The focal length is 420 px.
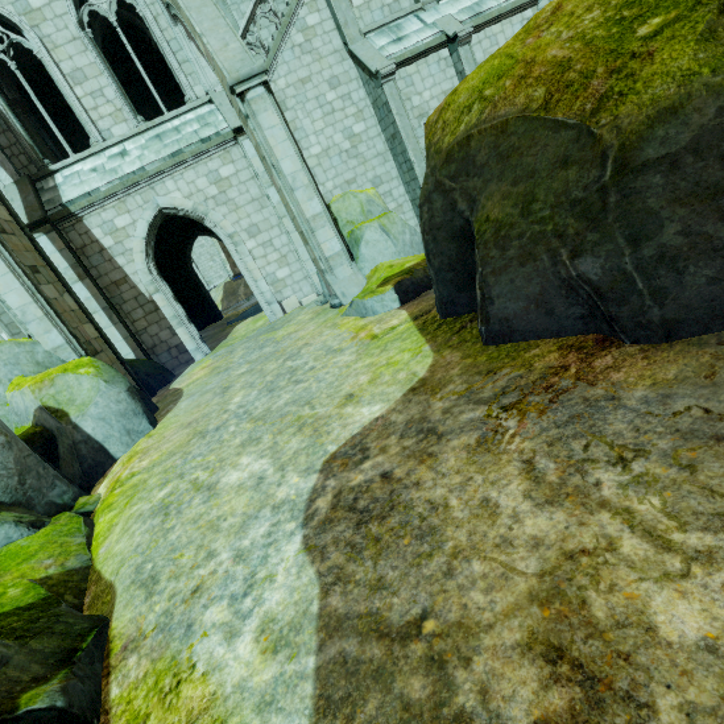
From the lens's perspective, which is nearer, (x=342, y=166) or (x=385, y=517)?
(x=385, y=517)

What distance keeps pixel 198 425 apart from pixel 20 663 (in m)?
4.87

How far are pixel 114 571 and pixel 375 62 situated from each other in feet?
53.3

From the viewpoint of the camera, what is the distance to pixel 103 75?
43.5 ft

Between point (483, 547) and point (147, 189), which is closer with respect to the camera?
point (483, 547)

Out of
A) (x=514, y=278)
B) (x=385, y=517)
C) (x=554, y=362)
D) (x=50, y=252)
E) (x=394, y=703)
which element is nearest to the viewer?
(x=394, y=703)

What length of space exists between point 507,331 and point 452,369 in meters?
0.77

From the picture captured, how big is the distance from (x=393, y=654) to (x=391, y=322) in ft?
20.6

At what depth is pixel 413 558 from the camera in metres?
2.81

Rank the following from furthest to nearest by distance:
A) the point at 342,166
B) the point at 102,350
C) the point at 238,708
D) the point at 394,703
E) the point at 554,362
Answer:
the point at 342,166, the point at 102,350, the point at 554,362, the point at 238,708, the point at 394,703

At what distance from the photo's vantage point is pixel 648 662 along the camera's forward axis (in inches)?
68.8

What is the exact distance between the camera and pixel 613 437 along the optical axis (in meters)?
2.95

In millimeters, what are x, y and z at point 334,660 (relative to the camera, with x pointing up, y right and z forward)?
(-1738, -158, 2423)

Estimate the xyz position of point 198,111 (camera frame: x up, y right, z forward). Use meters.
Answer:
(8.06, -5.25, 13.87)

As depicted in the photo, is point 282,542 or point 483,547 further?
point 282,542

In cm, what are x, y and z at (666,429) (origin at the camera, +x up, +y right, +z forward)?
(-46, 205, 280)

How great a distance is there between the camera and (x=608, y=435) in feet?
9.79

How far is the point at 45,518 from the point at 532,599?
695 centimetres

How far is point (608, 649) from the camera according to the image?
1852 mm

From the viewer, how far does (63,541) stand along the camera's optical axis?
5738 millimetres

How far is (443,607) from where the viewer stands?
2.40m

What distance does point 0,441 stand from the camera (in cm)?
662

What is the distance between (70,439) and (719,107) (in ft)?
34.3
